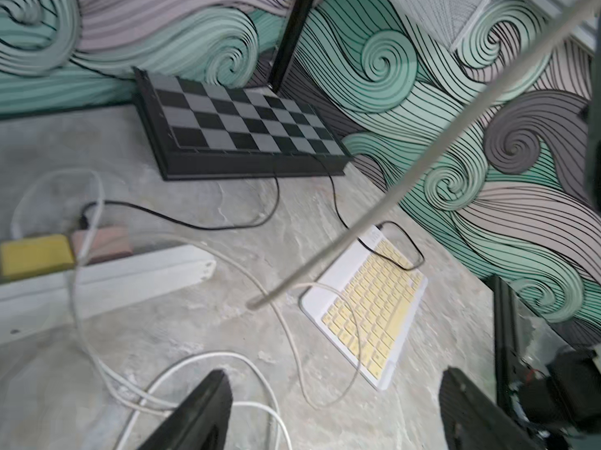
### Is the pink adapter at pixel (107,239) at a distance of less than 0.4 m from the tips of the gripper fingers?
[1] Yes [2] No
1

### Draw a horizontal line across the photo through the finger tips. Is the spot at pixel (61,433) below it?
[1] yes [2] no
1

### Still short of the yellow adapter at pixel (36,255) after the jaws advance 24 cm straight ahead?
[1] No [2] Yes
1

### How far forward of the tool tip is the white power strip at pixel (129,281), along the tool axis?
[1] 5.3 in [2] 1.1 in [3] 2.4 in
1

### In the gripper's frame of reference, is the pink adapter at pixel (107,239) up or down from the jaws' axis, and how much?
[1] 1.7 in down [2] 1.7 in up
1

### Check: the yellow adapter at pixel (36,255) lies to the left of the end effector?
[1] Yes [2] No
1

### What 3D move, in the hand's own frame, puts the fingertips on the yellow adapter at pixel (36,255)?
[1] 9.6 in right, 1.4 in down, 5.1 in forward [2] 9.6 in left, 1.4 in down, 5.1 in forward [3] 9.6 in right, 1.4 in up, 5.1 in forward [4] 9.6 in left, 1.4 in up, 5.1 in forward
2

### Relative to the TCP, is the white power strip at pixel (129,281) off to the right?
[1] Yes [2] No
2

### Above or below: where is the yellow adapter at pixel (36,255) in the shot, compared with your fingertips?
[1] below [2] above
2

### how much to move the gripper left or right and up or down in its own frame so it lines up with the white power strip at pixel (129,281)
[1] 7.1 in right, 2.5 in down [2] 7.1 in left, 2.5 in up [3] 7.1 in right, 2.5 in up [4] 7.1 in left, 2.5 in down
4

